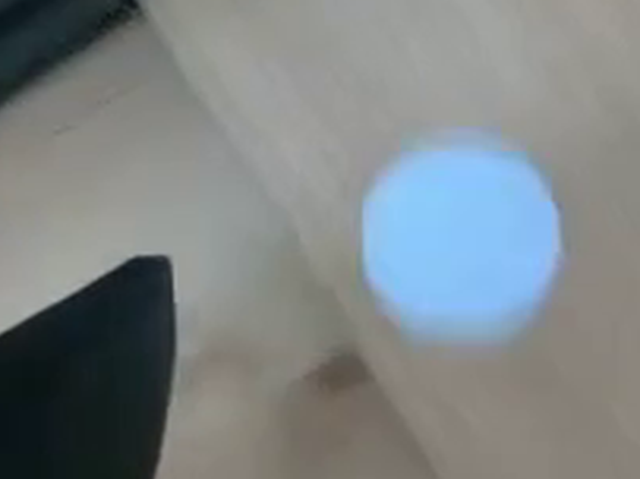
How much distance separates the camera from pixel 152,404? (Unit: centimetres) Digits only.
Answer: 10.0
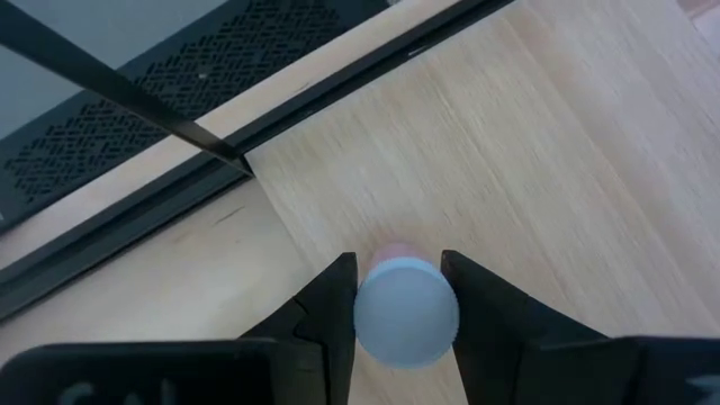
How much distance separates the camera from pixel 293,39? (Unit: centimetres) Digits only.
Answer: 49.6
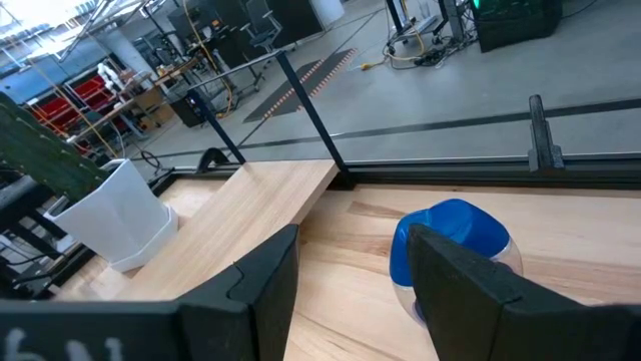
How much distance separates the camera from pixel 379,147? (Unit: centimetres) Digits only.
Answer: 208.7
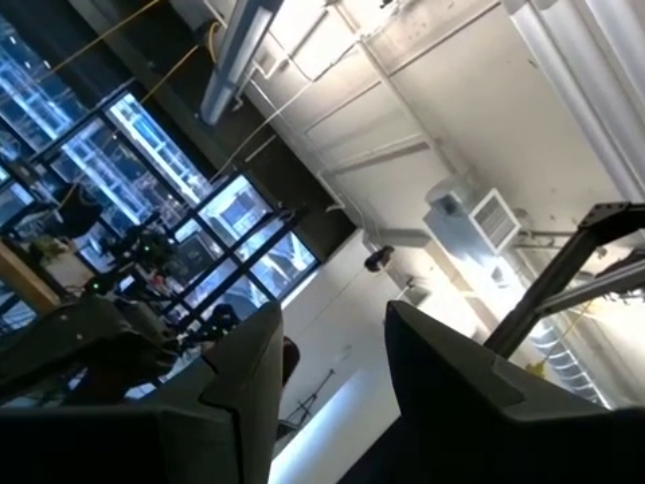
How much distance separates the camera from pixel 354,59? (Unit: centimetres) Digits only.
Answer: 337.8
